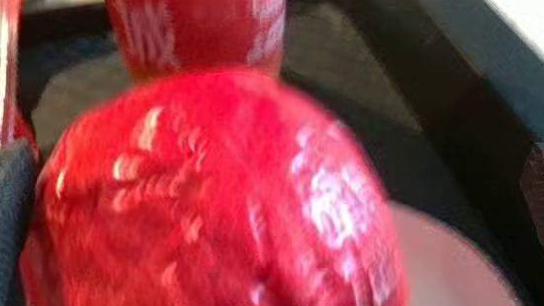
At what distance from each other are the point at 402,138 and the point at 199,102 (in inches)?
5.77

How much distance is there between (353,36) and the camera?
0.300 m

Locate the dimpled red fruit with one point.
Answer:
(213,251)

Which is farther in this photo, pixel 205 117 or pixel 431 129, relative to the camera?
pixel 431 129

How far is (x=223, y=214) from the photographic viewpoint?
0.350ft

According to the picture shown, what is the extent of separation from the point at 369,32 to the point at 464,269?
5.59 inches

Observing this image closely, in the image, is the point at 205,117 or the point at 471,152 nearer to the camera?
the point at 205,117

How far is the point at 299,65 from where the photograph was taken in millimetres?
283

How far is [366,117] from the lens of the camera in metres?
0.260

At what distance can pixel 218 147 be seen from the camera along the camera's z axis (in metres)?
0.113

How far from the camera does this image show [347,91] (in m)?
0.271

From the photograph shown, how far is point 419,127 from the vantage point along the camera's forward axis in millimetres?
256

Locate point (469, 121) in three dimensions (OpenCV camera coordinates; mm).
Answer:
(68, -11, 231)

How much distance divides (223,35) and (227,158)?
110 millimetres

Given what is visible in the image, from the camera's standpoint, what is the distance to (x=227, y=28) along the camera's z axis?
0.212m

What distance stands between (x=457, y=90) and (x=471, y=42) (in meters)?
0.019

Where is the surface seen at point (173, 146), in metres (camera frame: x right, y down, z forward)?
(-0.018, -0.001, 0.113)
